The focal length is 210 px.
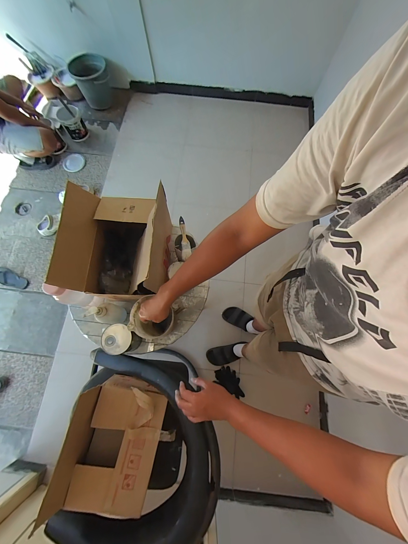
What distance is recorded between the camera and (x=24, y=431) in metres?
1.300

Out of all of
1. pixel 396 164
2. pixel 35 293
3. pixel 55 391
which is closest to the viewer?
pixel 396 164

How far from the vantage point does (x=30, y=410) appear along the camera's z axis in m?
1.331

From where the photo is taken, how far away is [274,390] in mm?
1311

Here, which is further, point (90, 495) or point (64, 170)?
point (64, 170)

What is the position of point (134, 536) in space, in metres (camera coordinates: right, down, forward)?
(-0.214, 0.813, 0.646)

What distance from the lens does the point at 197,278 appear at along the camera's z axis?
1.646ft

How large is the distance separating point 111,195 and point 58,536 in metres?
2.079

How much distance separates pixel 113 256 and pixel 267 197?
710 mm

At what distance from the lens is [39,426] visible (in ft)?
4.257

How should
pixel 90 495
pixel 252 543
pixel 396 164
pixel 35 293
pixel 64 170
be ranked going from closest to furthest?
pixel 396 164 < pixel 90 495 < pixel 252 543 < pixel 35 293 < pixel 64 170

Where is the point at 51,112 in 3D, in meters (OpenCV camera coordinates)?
(-1.359, -1.418, 1.870)

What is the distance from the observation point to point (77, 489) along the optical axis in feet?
2.204

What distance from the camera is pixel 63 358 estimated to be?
1.402 meters

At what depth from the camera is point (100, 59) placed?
1.937 meters

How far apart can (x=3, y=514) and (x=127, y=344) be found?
1130mm

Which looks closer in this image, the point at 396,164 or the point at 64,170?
the point at 396,164

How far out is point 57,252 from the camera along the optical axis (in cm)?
66.7

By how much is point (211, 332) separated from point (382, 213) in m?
1.348

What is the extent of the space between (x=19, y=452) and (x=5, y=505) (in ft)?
1.038

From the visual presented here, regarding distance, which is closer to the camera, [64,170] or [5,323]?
[5,323]

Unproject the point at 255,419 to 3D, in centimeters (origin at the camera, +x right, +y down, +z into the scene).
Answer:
(10.8, 30.7, 43.8)

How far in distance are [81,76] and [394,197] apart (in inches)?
99.58
